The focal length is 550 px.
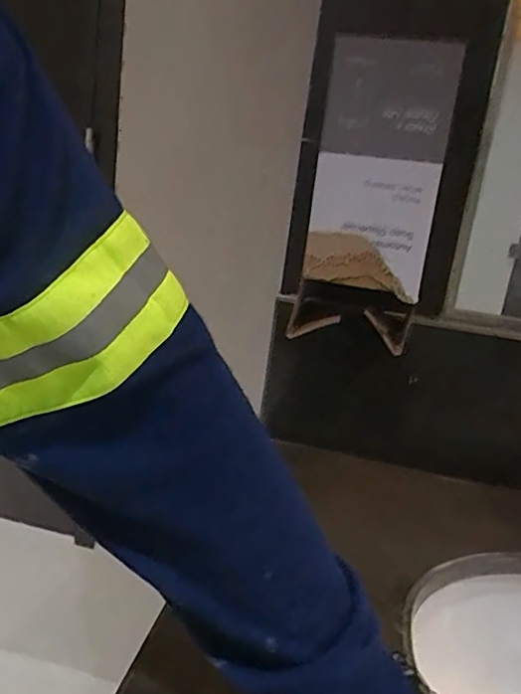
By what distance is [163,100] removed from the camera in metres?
0.966

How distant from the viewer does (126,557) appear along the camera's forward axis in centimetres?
27.1

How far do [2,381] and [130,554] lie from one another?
10.6cm

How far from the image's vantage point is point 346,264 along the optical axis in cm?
57.7

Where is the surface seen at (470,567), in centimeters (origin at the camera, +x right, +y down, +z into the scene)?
(21.3, 22.3, 56.1)

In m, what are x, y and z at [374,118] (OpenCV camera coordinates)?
(0.107, -0.215, 0.521)

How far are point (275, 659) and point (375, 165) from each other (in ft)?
1.412

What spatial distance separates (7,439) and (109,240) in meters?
0.098

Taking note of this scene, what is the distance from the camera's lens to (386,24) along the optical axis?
0.552 m

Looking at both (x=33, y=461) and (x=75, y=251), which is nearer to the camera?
(x=75, y=251)

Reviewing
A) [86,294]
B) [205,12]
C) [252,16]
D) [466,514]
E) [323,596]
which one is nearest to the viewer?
[86,294]

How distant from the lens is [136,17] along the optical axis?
919mm

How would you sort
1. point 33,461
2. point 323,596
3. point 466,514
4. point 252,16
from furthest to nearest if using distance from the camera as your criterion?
point 252,16 > point 466,514 > point 323,596 > point 33,461

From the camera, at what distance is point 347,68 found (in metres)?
0.552

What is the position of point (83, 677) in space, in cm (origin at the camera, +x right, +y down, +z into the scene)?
(-40.3, 75.0, 125.7)

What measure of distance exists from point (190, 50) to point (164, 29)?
0.065m

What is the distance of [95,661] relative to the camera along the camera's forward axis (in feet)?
4.123

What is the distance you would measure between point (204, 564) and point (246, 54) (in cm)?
74.3

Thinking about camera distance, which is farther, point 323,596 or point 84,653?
point 84,653

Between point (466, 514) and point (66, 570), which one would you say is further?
point (66, 570)

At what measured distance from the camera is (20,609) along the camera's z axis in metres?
1.294

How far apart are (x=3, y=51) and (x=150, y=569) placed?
0.756ft

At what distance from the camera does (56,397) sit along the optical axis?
0.228 m
